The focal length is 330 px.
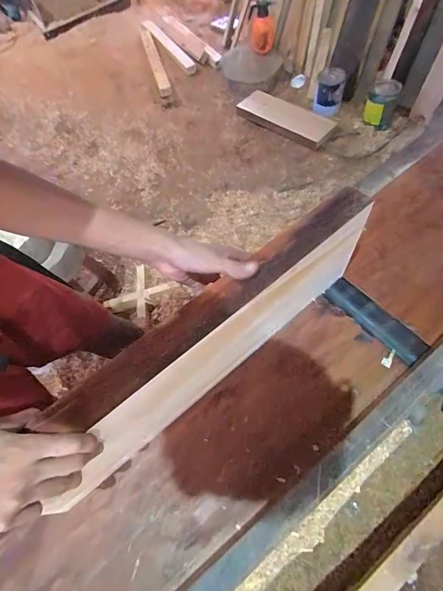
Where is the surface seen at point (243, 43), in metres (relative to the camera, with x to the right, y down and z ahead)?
(0.147, -1.700, 2.262)

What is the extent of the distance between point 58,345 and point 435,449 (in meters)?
1.064

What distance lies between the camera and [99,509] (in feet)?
1.631

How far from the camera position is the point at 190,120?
220.4cm

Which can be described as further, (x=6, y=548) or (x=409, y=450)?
(x=409, y=450)

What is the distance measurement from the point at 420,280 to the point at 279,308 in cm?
31.2

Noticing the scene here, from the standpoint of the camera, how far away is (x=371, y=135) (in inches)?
71.88

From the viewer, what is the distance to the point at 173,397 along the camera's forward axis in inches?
18.69

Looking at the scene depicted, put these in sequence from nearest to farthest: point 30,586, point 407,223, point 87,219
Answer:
point 87,219 < point 30,586 < point 407,223

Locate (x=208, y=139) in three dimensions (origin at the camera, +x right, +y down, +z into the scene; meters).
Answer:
(-0.081, -0.983, 2.108)

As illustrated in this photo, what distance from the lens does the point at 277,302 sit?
1.662ft

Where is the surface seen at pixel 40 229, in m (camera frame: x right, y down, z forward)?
(-0.206, -0.075, 0.380)

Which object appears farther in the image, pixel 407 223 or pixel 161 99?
pixel 161 99

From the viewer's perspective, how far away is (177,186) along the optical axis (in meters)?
1.840

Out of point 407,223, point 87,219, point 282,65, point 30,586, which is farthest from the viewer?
point 282,65

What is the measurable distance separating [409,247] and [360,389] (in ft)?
1.057

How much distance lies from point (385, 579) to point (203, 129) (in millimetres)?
2246

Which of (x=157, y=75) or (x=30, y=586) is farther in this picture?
(x=157, y=75)

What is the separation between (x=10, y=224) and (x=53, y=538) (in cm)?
44.6

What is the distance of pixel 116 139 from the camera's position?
2072mm

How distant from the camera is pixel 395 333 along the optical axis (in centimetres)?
60.2

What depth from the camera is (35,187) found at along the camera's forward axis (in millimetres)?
367

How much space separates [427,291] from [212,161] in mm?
1703
